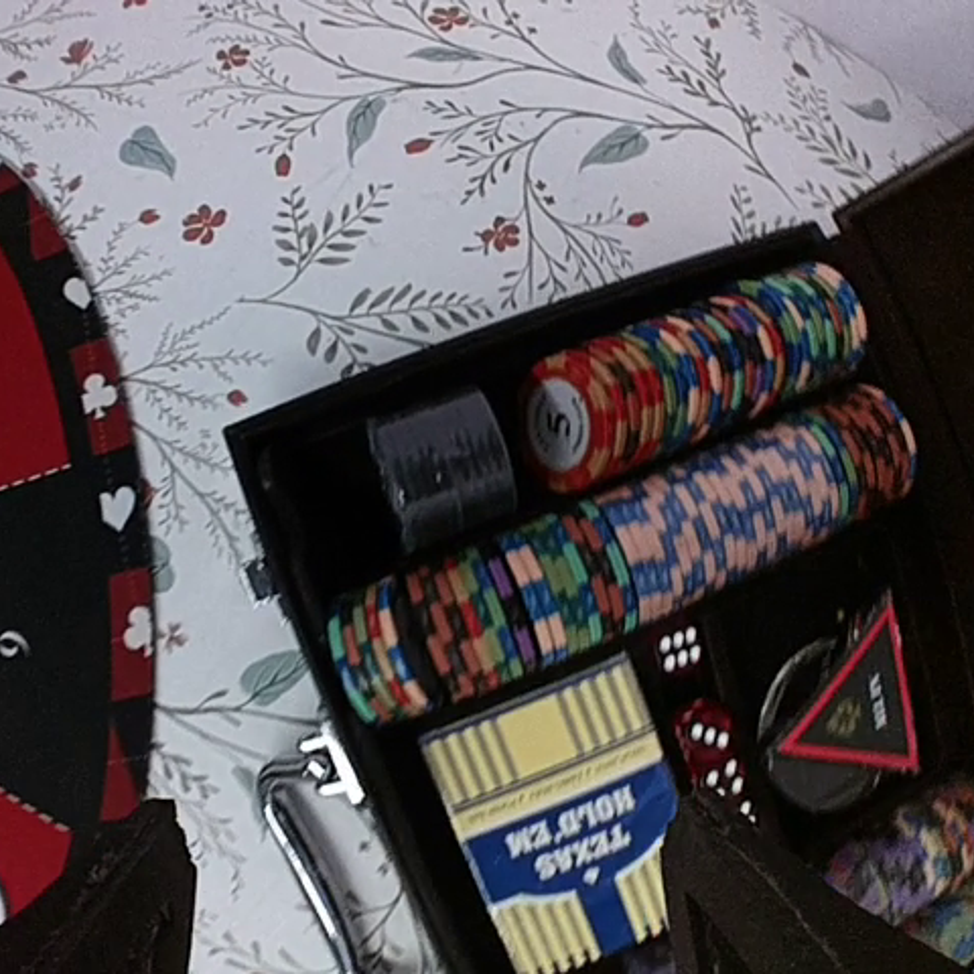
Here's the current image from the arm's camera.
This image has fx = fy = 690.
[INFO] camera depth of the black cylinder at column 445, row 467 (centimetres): 18.0
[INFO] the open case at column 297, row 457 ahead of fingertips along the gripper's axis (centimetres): 12.1
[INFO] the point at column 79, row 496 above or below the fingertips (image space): above
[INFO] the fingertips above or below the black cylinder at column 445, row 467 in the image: below
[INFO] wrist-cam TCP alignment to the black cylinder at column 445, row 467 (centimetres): right by 0.6; up by 1.5
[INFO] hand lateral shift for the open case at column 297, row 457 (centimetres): left by 3.6
